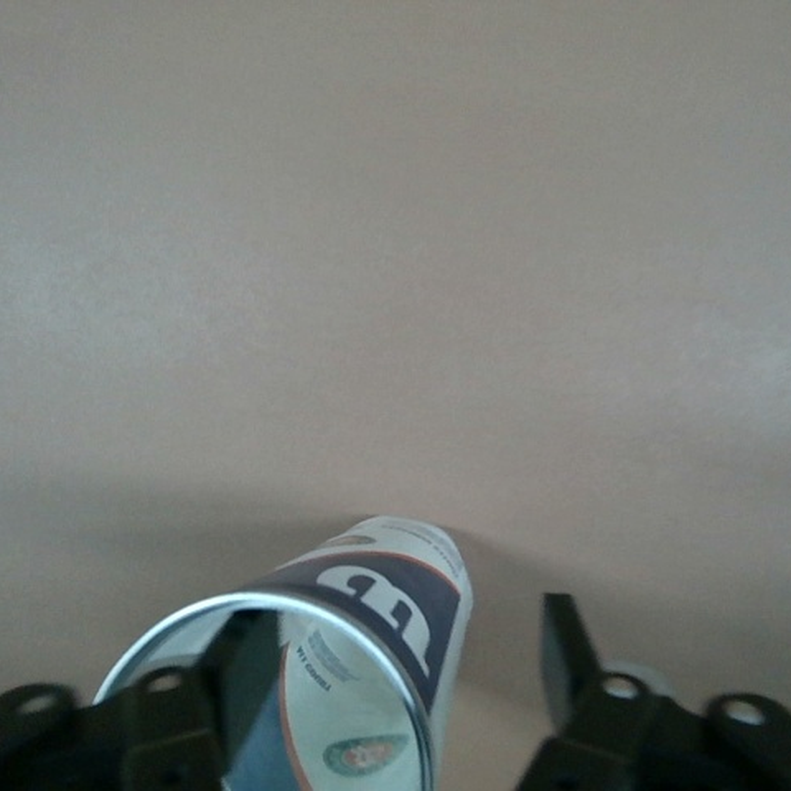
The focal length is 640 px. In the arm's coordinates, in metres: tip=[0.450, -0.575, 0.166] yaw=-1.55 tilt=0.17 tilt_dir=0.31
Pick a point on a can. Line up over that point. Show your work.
Can: pixel (371, 618)
Where the gripper would land: (410, 644)
Offset right in the image ≈ -0.006 m
Offset up in the image ≈ 0.011 m
Image right, in the arm's axes = (cos(yaw), sin(yaw)) = (cos(-1.55), sin(-1.55)) = (0.021, -1.000)
Image up, in the arm's axes = (-sin(yaw), cos(yaw)) = (1.000, 0.021)
Move = offset right × image right + offset up × image up = -0.006 × (0.021, -1.000) + 0.011 × (1.000, 0.021) = (0.011, 0.006) m
Target = tip + move = (0.450, -0.575) + (0.011, 0.006) = (0.461, -0.569) m
Length of the move = √(0.011² + 0.006²) = 0.013 m
Lined up before moving (within 0.02 m)? 0.013 < 0.02, so yes
